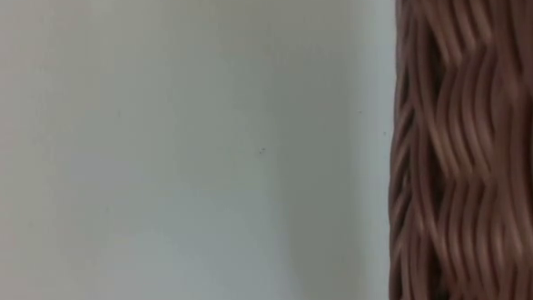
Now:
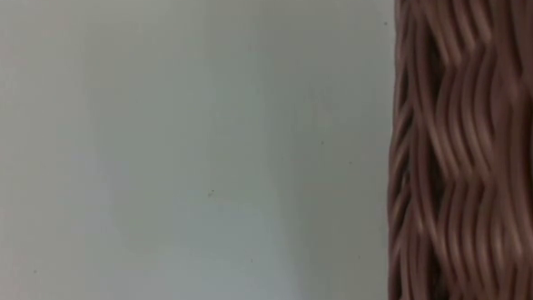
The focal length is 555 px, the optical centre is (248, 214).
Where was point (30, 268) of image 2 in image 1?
[100, 210]
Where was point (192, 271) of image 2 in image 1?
[241, 224]
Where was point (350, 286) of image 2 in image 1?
[376, 248]
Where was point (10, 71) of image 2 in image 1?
[90, 24]
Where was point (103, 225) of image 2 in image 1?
[165, 176]
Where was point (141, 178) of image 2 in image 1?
[200, 134]
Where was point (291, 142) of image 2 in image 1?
[334, 110]
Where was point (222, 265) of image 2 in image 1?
[267, 220]
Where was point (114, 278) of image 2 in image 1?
[173, 225]
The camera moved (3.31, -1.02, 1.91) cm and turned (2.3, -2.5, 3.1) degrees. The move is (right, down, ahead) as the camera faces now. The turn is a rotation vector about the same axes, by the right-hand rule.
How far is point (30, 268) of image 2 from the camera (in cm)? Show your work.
Same point in image 1: (100, 210)
Lens distortion: small
Corrected for the turn = (100, 210) rotated by (-2.3, 2.5, -3.1) degrees = (126, 239)
Disparity in x = 126 - 30 = 96 px
Pixels from centre = 126 - 248 = -122 px
Depth = (focal length * move right - pixels from centre * move ahead) / disparity = (555 * 3.31 - (-122) * 1.91) / 96 = (1837.05 - (-233.02)) / 96 = 2070.07 / 96 = 21.6 cm
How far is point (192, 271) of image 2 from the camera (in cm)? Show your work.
Same point in image 1: (241, 224)
Lens distortion: small
Corrected for the turn = (241, 224) rotated by (-2.3, 2.5, -3.1) degrees = (266, 246)
Disparity in x = 266 - 192 = 74 px
Pixels from centre = 266 - 248 = 18 px
Depth = (focal length * move right - pixels from centre * move ahead) / disparity = (555 * 3.31 - 18 * 1.91) / 74 = (1837.05 - 34.38) / 74 = 1802.67 / 74 = 24.4 cm
